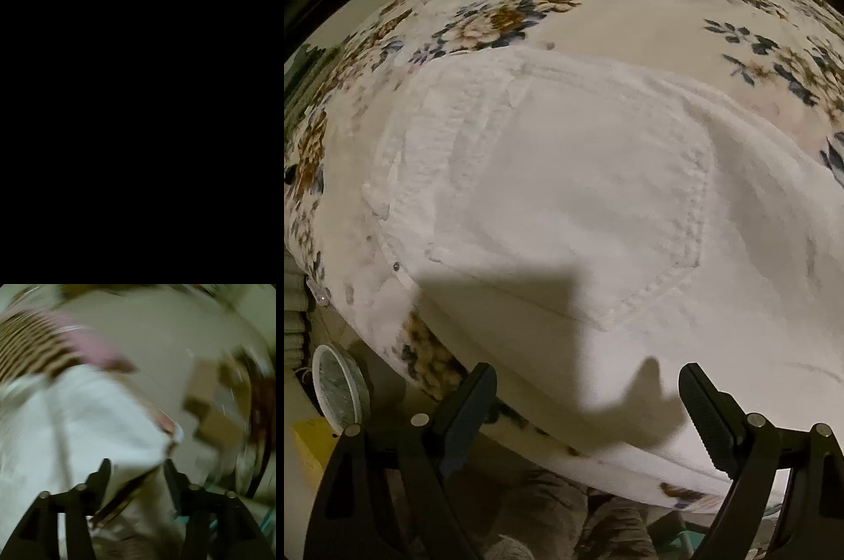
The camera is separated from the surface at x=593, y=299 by 15.8 centimetres.
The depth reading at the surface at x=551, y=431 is 17.5 centimetres.
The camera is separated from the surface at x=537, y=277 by 16.5 centimetres.
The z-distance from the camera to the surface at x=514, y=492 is 46.5 centimetres.
